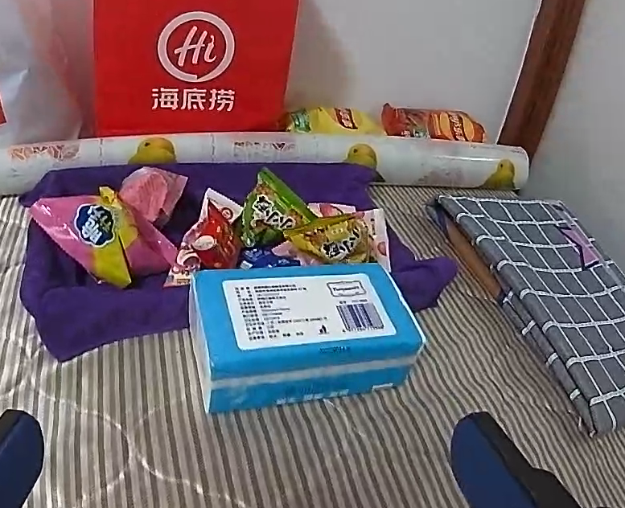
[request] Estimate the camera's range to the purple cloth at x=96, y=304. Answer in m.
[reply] I'd estimate 0.335m.
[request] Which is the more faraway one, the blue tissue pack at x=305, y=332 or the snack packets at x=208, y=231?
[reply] The snack packets is the farther one.
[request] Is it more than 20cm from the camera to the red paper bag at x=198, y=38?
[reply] yes
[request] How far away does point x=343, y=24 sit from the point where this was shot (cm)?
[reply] Roughly 64.9cm from the viewpoint.
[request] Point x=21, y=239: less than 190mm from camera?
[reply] no
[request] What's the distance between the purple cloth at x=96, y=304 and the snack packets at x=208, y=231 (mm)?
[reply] roughly 115mm
